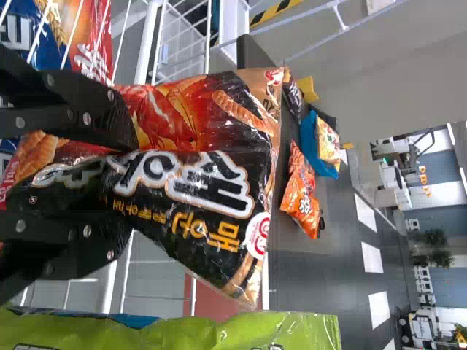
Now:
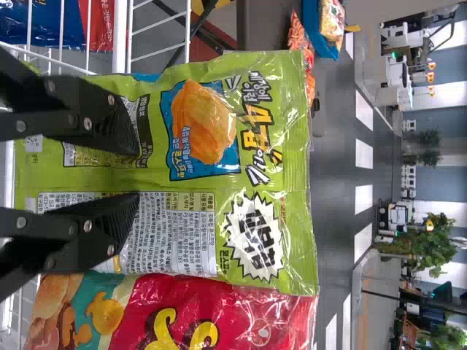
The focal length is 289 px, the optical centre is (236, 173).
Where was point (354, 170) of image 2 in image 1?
[364, 276]
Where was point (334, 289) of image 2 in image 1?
out of view
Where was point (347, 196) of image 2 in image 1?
[361, 306]
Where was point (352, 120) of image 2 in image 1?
[354, 223]
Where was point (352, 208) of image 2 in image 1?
[368, 321]
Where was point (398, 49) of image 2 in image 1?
[388, 154]
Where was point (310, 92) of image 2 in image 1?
[315, 216]
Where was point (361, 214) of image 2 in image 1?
[380, 327]
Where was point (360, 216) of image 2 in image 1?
[379, 330]
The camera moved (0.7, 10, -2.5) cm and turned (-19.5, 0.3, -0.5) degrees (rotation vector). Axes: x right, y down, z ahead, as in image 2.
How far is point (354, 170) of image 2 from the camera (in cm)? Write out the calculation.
Same point in image 1: (364, 276)
Lens distortion: small
Corrected for the turn = (364, 276) rotated by (19.5, -0.3, 0.5) degrees = (354, 174)
Disparity in y = 174 - 170 = 4 px, too small to triangulate
Estimated depth ~ 520.8 cm
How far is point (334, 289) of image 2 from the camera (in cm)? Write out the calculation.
Same point in image 1: out of view, so can't triangulate
Estimated depth ~ 424.4 cm
